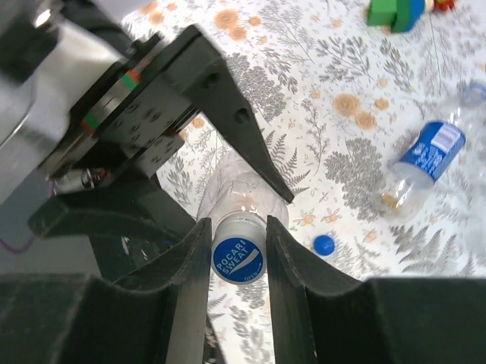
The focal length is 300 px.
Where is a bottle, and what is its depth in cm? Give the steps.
Position in the image: (411, 178)
Endpoints: (418, 136), (451, 161)
Size in the image = sqrt((451 - 418)**2 + (161 - 136)**2) = 41 px
Physical size ~ 5.3 cm
Depth = focal length * physical size / size in the image = 300 * 5.3 / 41 = 38.8 cm
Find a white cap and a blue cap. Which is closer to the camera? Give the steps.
White cap: at (238, 252), depth ~ 12.3 cm
Blue cap: at (324, 246), depth ~ 43.0 cm
Comparison: 12.3 < 43.0
Closer: white cap
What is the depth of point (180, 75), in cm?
11.4
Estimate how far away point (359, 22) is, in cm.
51.5
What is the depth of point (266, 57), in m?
0.527
